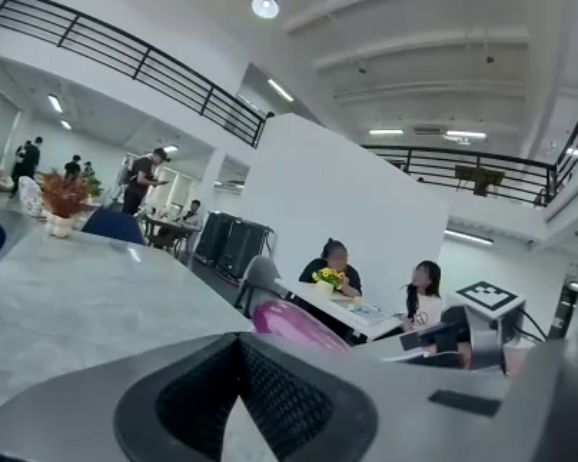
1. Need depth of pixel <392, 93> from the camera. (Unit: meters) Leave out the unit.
5.8
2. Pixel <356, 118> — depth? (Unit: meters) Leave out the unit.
7.7
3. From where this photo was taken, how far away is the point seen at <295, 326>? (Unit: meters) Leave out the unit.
0.2
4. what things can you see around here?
there are tables, chairs, potted flowers, black railings, ceiling lights, a black and white square marker and several people.
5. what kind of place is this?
a big indoor hall with an upper level
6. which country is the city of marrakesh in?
marrakesh is in morocco.
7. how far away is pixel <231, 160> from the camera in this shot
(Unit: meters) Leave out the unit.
4.9
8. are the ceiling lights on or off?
the ceiling lights are on.
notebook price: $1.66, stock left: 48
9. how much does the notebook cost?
the notebook costs $1.66.
